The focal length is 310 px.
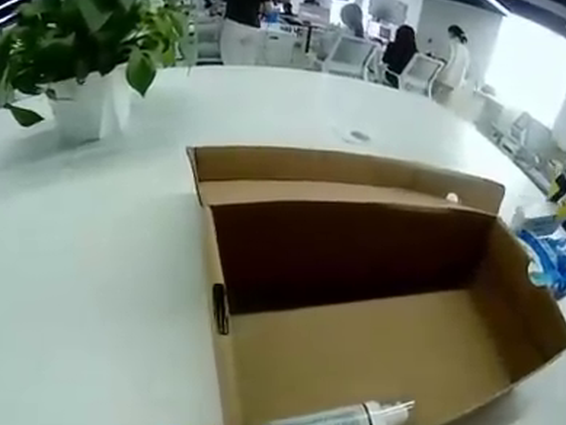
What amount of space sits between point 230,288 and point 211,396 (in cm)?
8.5

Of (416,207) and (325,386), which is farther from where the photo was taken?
(416,207)

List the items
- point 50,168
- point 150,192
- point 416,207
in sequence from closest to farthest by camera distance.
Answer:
point 416,207 < point 150,192 < point 50,168

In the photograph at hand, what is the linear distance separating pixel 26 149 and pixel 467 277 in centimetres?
73.7

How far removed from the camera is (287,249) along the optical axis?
22.0cm

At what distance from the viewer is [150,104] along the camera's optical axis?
601mm

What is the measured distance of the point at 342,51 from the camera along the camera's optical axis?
232.3 centimetres

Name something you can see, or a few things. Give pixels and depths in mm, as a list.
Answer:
- white tube [339, 424]: 148 mm
- brown cardboard shoe box [374, 332]: 237 mm
- white table [8, 288]: 208 mm
- potted plant [89, 50]: 321 mm

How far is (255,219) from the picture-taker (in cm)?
20.0

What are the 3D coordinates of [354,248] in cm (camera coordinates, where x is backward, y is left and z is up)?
(-23.6, -5.6, -2.6)

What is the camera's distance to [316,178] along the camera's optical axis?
369 mm

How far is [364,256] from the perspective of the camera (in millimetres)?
246

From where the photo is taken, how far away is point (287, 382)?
7.55 inches

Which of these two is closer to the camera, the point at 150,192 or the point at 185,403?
the point at 185,403

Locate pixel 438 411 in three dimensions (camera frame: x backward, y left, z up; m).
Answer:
(-0.187, -0.134, -0.147)

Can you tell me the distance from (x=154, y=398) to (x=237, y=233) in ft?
0.422

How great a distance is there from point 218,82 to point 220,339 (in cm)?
77.6

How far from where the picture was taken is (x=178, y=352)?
199 mm
